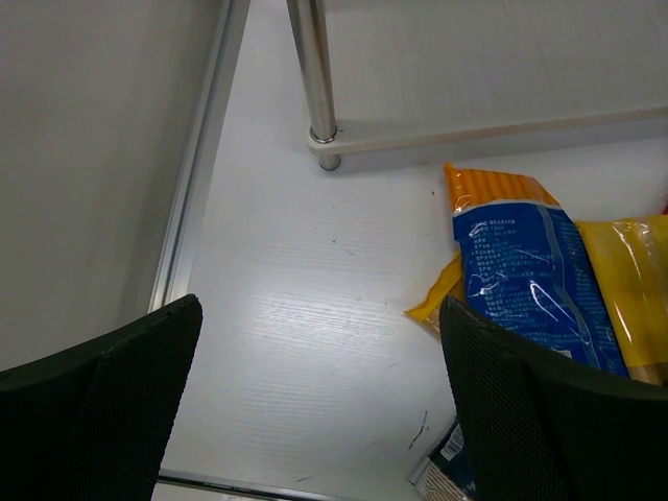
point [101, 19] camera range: 38.5 cm
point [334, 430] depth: 41.0 cm
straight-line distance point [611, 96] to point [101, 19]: 50.7 cm
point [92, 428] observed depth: 8.4 cm
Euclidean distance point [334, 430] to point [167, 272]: 25.3 cm
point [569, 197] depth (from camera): 45.7 cm
